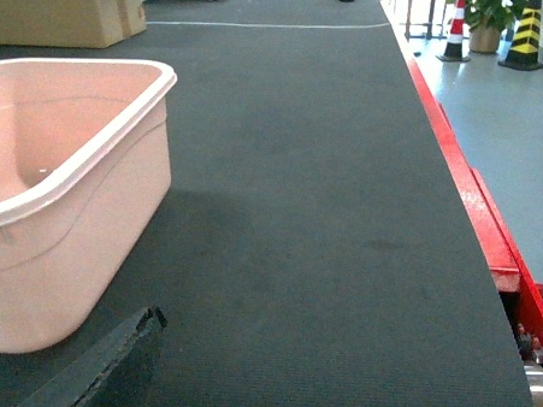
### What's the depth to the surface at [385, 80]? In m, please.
The depth is 0.980m.

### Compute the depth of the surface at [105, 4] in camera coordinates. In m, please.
1.246m.

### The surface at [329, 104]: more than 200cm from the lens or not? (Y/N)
N

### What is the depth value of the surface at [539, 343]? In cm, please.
Approximately 38.1cm.

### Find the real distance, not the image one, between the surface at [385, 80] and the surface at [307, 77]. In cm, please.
Estimated: 16.2cm.

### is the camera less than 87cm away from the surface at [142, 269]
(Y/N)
Y

